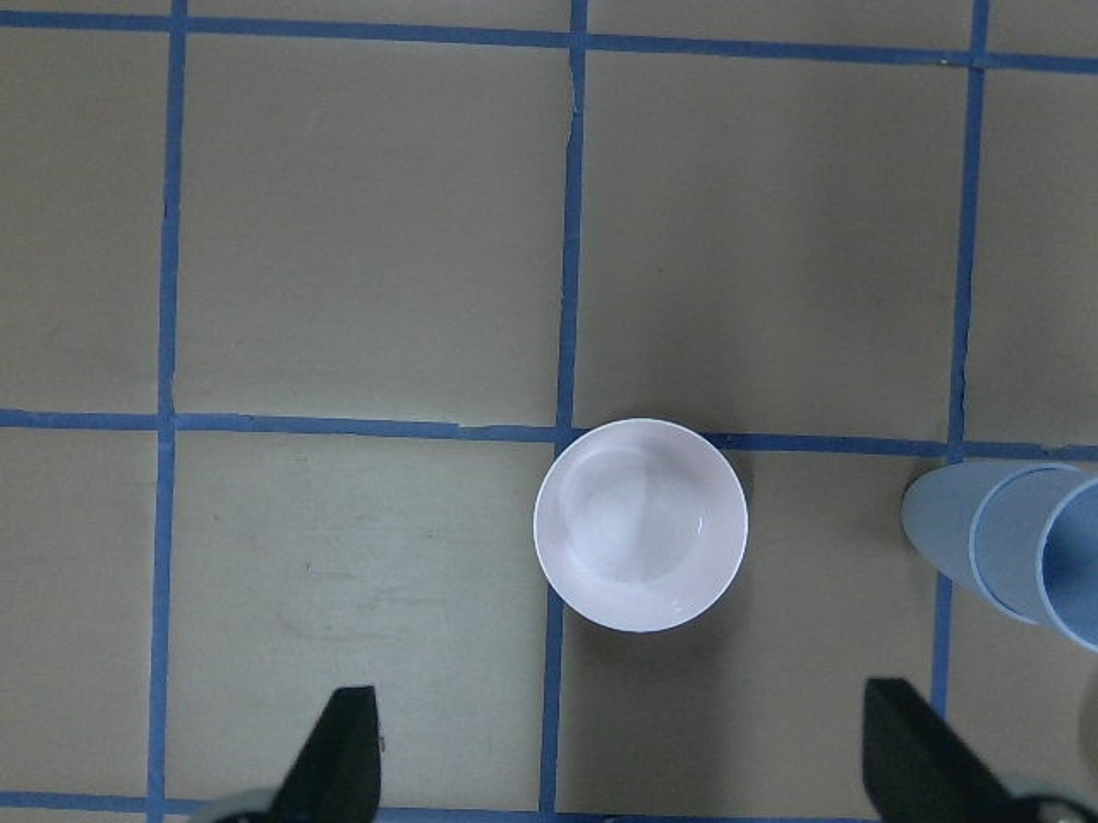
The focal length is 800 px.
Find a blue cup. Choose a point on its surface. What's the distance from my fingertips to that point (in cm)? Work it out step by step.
Where the fingertips would meet: pixel (615, 699), depth ≈ 16.0 cm
Blue cup: pixel (1038, 523), depth ≈ 34.3 cm
Forward = object depth - fingertip depth = 34.3 - 16.0 = 18.3 cm
Right of the fingertips ≈ 19.7 cm
Down from the fingertips ≈ -1.0 cm
Distance = √(forward² + right² + down²) = √(18.3² + 19.7² + (-1.0)²) = 26.9 cm
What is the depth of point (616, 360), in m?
0.48
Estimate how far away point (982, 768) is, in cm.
11.4
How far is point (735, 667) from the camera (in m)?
0.49
